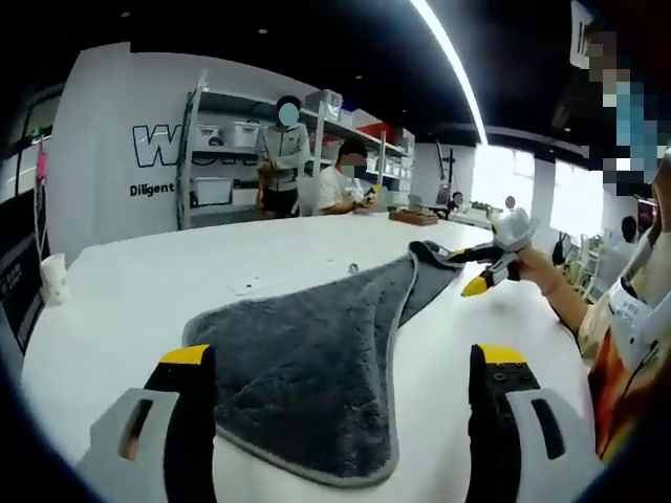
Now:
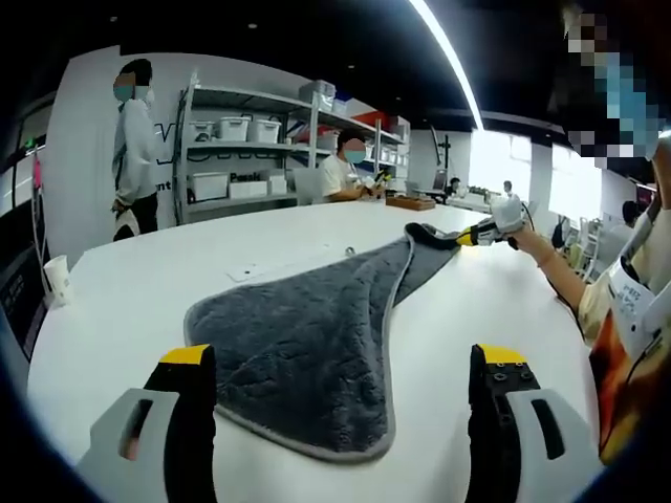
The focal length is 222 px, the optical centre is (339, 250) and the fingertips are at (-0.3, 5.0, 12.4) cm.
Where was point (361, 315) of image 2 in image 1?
[366, 340]
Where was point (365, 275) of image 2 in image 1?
[370, 296]
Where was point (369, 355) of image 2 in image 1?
[374, 382]
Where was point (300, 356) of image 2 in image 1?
[304, 380]
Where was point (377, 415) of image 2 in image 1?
[381, 441]
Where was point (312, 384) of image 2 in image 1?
[316, 410]
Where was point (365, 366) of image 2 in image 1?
[370, 393]
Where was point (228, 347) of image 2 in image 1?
[229, 366]
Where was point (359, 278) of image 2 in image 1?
[364, 299]
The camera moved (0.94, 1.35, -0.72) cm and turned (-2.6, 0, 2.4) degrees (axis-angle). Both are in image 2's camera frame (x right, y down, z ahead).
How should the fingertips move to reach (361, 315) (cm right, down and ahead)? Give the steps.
Same point in image 1: (366, 340)
Lens distortion: too large to triangulate
Depth by eye: about 27.2 cm
Right of the camera: about 2.7 cm
Down from the camera: about 8.2 cm
From the fingertips = (right, down, depth) - fingertips = (2.7, 8.2, 27.2) - (-0.3, 5.0, 12.4) = (3.0, 3.2, 14.8) cm
Between the fingers? no
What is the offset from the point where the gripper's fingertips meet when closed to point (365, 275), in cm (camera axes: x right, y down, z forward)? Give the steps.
Same point in image 1: (370, 296)
Lens distortion: small
Without the rotation = (370, 296) rotated by (2.6, 0, -2.4) degrees = (371, 284)
Shift in y = 284 - 275 = 9 px, too small to triangulate
Depth by eye: about 38.5 cm
Right of the camera: about 4.4 cm
Down from the camera: about 4.2 cm
From the fingertips = (right, down, depth) - fingertips = (4.4, 4.2, 38.5) - (-0.3, 5.0, 12.4) = (4.7, -0.8, 26.1) cm
Between the fingers? no
